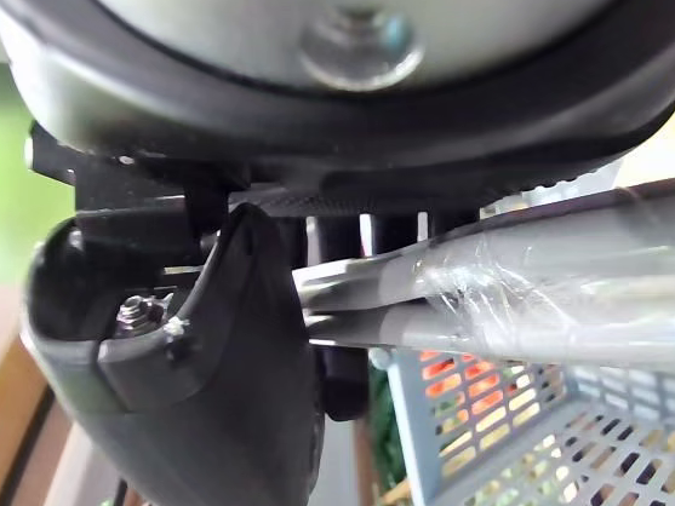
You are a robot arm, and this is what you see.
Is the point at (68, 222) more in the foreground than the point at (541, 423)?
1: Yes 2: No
1
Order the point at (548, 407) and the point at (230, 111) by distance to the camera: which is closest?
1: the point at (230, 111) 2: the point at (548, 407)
1
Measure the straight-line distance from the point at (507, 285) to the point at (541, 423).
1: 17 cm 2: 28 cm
2
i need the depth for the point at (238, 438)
6 cm
